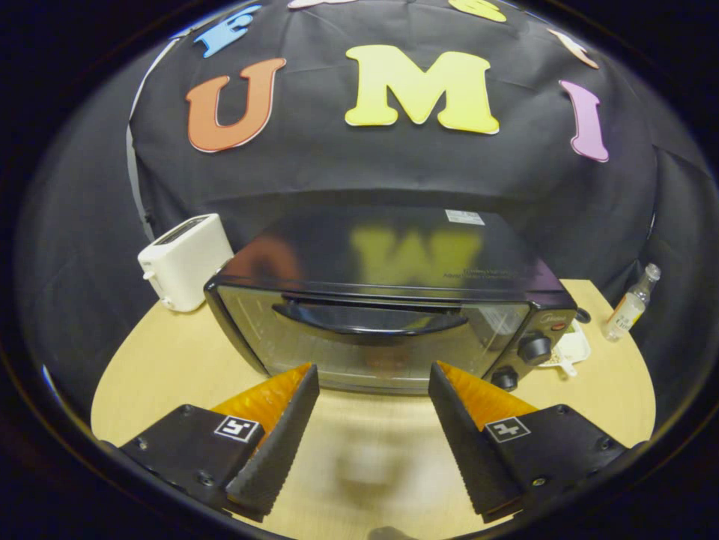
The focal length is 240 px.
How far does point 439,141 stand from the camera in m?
0.44

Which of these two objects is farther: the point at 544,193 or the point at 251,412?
the point at 544,193

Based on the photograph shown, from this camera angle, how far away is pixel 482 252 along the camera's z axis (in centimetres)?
21.1

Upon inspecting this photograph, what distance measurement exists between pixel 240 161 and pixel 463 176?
547 millimetres

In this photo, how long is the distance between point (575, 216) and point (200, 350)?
0.95 meters

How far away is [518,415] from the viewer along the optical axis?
0.219 feet

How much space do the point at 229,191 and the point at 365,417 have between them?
2.098 feet

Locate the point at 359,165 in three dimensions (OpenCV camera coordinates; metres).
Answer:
(-0.005, -0.270, 0.496)

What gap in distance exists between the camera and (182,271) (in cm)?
38.3

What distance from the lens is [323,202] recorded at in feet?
1.80

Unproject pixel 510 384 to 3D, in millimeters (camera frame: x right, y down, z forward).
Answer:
(160, 142, 192)

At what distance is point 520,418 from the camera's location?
0.06 m

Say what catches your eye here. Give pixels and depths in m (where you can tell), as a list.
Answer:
- small white dish (569, 352): 0.258 m
- light wooden table (153, 375)
- white pop-up toaster (185, 259): 0.391 m
- small clear bottle (629, 304)
- dark curved handle (371, 319): 0.157 m

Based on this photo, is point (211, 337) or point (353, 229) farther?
point (211, 337)

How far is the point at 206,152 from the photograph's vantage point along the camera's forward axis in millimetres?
478

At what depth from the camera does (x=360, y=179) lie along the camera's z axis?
0.51m

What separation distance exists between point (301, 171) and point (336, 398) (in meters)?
0.53

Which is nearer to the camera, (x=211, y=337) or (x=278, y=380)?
(x=278, y=380)
